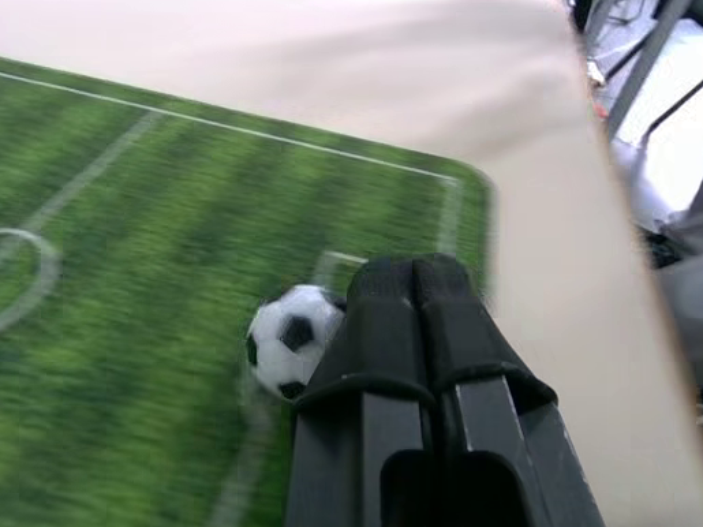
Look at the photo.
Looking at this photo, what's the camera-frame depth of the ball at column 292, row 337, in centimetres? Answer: About 10.7 centimeters.
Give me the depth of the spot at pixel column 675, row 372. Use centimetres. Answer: About 13.0 centimeters.
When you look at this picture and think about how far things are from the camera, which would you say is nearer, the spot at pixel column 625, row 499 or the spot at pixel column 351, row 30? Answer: The spot at pixel column 625, row 499.
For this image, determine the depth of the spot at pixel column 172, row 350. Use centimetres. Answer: About 12.0 centimeters.
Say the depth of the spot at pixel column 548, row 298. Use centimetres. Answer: About 14.6 centimeters.
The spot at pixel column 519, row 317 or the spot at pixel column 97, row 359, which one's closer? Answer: The spot at pixel column 97, row 359.
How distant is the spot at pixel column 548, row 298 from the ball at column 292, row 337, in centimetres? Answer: About 7.6 centimeters.
